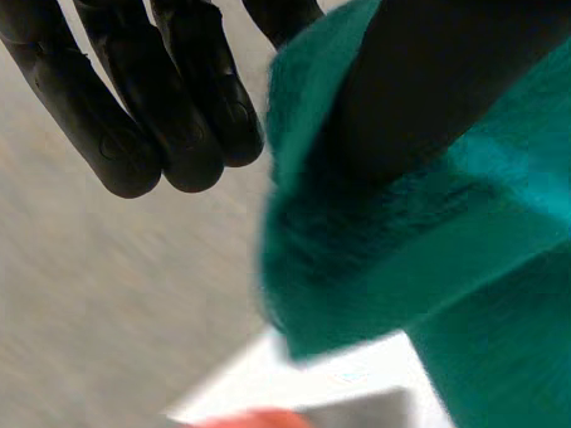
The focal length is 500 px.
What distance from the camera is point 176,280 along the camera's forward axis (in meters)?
0.686

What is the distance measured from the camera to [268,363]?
674mm

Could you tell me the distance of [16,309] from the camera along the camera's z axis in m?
0.627

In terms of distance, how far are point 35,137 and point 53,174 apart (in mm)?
50

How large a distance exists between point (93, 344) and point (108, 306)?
0.058 m

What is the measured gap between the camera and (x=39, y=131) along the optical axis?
59.1cm

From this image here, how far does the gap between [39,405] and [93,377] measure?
0.081 meters

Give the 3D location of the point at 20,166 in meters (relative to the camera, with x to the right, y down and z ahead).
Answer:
(-0.332, -0.059, 0.591)

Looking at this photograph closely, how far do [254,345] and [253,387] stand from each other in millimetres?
94

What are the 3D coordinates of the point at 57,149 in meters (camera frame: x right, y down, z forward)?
(-0.290, -0.082, 0.603)

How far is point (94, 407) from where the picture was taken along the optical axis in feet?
2.262

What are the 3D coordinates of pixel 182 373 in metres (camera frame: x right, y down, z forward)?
(-0.151, 0.234, 0.724)

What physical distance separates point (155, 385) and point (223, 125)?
667mm

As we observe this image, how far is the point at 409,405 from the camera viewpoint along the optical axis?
48.1 centimetres

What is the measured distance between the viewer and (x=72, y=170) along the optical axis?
2.012ft

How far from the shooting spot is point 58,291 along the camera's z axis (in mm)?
639

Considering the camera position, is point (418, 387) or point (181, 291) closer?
point (418, 387)

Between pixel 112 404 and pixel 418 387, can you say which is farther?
pixel 112 404

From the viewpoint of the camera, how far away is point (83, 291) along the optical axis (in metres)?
0.650

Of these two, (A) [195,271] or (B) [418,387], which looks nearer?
(B) [418,387]

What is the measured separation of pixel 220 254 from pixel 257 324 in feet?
0.421
